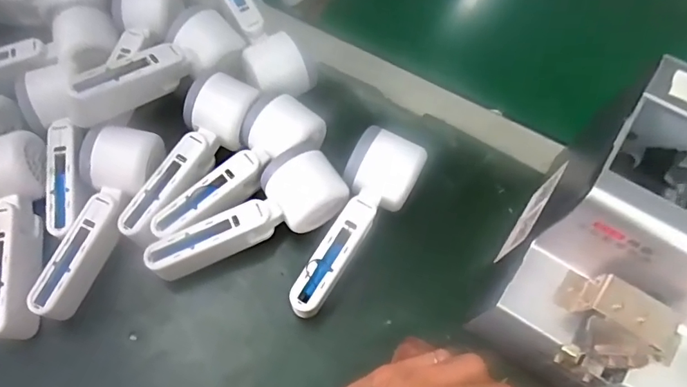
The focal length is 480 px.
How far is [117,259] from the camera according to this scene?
0.378m

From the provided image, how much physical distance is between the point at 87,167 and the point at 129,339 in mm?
141

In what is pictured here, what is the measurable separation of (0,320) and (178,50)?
25.4 centimetres

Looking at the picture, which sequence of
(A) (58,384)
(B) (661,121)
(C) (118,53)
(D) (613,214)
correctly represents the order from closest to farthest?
(D) (613,214) → (B) (661,121) → (A) (58,384) → (C) (118,53)

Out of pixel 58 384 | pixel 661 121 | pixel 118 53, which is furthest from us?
pixel 118 53

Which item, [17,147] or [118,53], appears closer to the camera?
[17,147]

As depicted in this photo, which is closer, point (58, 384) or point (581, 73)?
point (58, 384)

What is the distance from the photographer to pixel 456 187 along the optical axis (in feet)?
1.407

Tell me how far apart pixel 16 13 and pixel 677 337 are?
0.596 meters

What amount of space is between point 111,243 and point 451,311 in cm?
28.2

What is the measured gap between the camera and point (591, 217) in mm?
290

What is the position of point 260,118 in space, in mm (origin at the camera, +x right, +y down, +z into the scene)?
(-70, -61, 394)

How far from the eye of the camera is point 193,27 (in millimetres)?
426

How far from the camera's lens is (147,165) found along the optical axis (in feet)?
1.229

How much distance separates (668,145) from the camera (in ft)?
1.076

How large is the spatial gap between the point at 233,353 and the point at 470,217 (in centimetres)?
23.0

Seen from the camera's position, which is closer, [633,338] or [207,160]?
[633,338]

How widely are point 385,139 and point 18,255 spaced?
295mm

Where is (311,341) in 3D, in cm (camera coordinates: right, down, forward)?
(-2.6, 11.9, 37.3)

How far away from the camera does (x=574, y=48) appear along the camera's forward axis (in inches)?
26.73

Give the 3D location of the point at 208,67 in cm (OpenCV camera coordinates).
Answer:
(-12.1, -11.0, 41.8)

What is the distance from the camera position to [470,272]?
1.335 ft

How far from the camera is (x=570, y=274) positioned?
1.064 ft
